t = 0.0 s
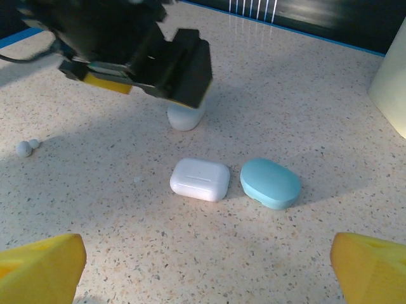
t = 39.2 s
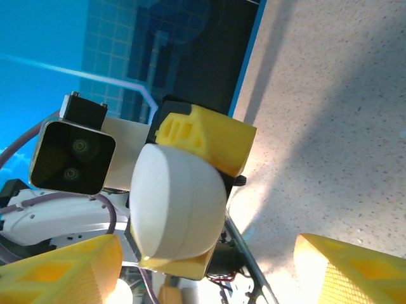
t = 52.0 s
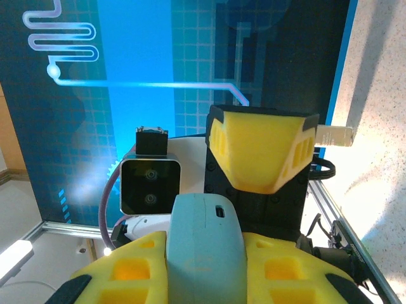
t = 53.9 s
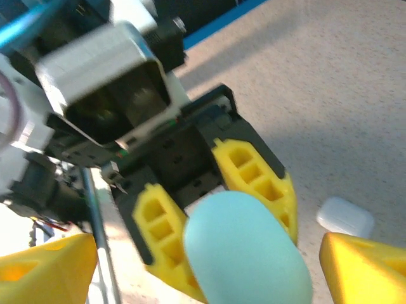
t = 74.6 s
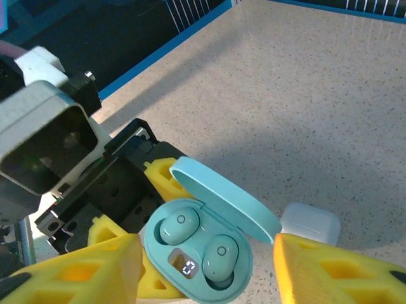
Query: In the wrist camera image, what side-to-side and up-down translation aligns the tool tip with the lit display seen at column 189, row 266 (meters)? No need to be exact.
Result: 0.01 left, then 0.03 down
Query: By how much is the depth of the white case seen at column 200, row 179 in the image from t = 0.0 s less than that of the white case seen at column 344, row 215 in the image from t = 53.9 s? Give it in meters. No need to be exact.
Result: 0.05
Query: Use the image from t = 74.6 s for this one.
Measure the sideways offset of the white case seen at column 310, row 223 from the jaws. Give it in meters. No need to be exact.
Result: 0.11 right
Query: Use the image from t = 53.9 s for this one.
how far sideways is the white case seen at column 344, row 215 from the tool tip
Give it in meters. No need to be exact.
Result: 0.17 right
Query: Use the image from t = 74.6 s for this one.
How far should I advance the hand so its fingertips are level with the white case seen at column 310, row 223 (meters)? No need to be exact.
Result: 0.14
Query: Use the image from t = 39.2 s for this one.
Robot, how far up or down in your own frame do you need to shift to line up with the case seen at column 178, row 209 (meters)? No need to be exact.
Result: 0.02 up
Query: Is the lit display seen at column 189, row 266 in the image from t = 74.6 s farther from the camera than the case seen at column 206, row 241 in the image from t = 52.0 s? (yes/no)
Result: yes
